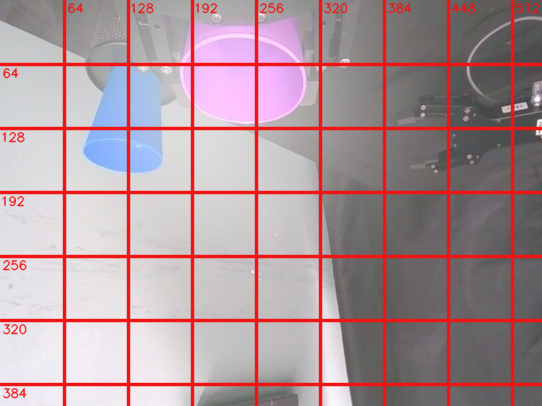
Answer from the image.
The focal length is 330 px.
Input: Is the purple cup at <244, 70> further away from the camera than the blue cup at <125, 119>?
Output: No.
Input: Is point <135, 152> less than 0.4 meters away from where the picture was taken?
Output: Yes.
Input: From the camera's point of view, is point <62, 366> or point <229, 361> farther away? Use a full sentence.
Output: Of point <229, 361> and point <62, 366>, the one sitting further away is point <229, 361>.
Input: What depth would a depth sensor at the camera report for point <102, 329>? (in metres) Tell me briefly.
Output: The distance between the lens and point <102, 329> is 0.605 meters.
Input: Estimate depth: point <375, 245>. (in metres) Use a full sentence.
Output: Seen from the camera, point <375, 245> lies at a depth of 0.875 meters.
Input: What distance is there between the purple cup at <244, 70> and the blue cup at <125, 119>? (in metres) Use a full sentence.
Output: The vector from the purple cup at <244, 70> to the blue cup at <125, 119> has a length of 0.143 meters.
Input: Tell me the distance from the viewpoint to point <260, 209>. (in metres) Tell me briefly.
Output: Looking through the camera, point <260, 209> is about 0.953 meters away.
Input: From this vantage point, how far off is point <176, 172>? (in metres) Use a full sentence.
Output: In this image, the depth of point <176, 172> is roughly 0.805 meters.
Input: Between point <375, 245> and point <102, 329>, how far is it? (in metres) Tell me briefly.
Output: The distance from point <102, 329> to point <375, 245> is 0.654 meters.
